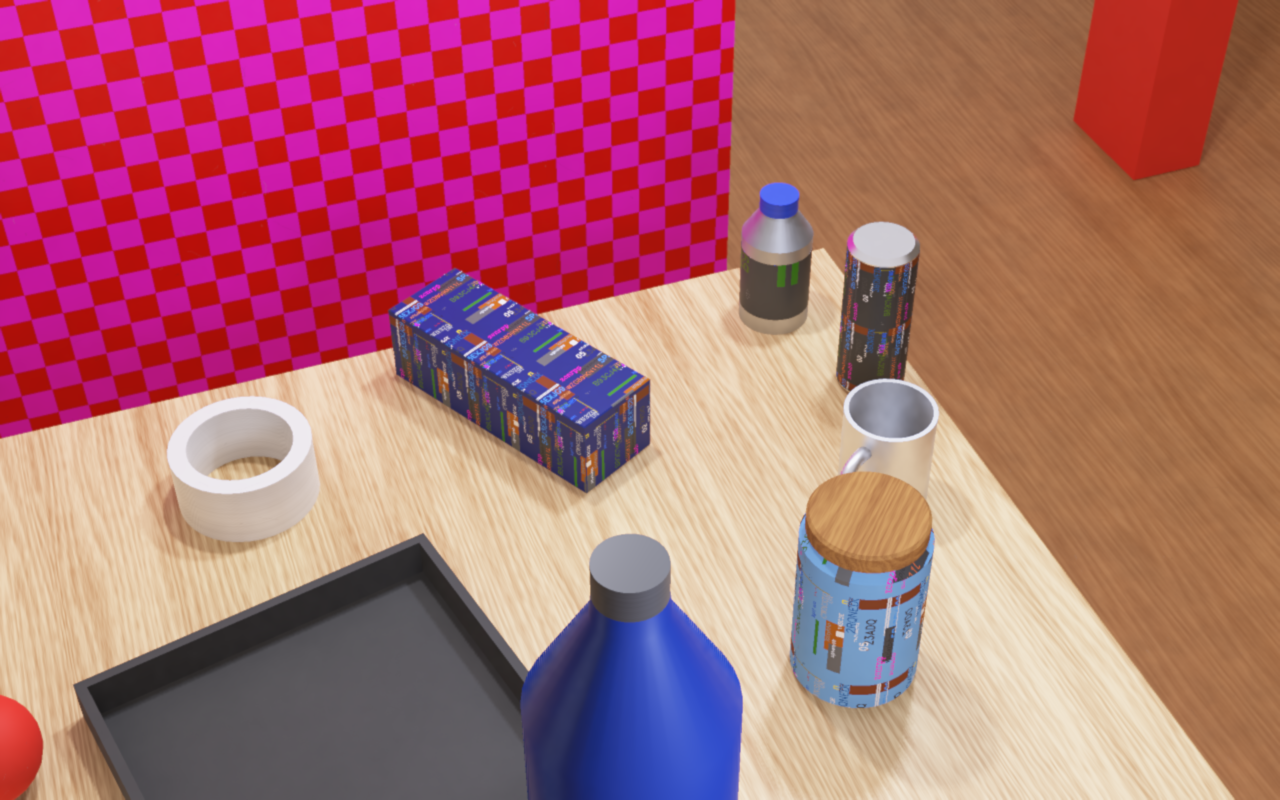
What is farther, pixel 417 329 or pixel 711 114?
pixel 711 114

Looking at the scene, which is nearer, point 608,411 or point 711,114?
point 608,411

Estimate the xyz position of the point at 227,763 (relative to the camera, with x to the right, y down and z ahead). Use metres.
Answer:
(-0.258, 0.227, 1.124)

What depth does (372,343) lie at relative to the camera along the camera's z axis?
5.645 feet

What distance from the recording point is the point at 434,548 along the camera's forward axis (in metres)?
1.223

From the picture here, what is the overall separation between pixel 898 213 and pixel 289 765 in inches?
67.14

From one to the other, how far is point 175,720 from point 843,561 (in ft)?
1.440

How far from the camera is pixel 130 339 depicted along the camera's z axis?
1.620m

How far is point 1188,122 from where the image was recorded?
265.7cm

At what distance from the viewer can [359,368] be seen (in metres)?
1.414

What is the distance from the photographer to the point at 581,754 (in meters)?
0.679

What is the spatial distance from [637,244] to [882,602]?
0.742 m

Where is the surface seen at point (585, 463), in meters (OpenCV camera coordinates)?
(-0.039, 0.045, 1.286)

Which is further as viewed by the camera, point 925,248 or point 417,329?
point 925,248

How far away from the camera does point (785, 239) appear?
1.387 metres

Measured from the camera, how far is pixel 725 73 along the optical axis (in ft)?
5.468

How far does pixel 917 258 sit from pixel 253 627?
536 millimetres
